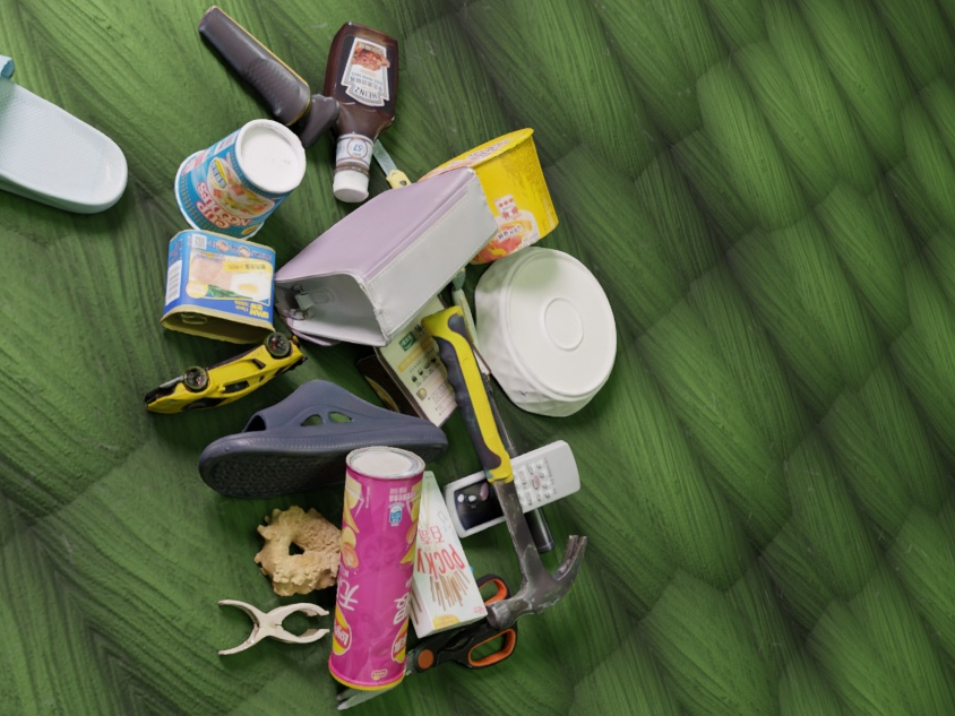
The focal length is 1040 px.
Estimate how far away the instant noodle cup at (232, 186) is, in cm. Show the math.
Edge pixels: (283, 125), (191, 227)
True size across the line of sight: about 12.9 cm
Size in the image = sqrt((283 - 191)^2 + (227 - 125)^2) = 137 px
Distance = focal length * true size / size in the image = 1040 * 12.9 / 137 = 97.9 cm
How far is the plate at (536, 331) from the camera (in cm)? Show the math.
Edge pixels: (544, 247), (544, 416)
True size across the line of sight: about 19.7 cm
Size in the image = 416 - 247 = 169 px
Distance = focal length * true size / size in the image = 1040 * 19.7 / 169 = 121.2 cm
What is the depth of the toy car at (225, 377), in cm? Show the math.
Edge pixels: (146, 410), (299, 344)
True size across the line of sight: about 15.0 cm
Size in the image = sqrt((299 - 146)^2 + (410 - 344)^2) = 167 px
Distance = focal length * true size / size in the image = 1040 * 15.0 / 167 = 93.4 cm
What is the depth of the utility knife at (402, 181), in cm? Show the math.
Edge pixels: (373, 142), (463, 274)
True size across the line of sight: about 17.6 cm
Size in the image = sqrt((463 - 373)^2 + (274 - 142)^2) = 160 px
Distance = focal length * true size / size in the image = 1040 * 17.6 / 160 = 114.4 cm
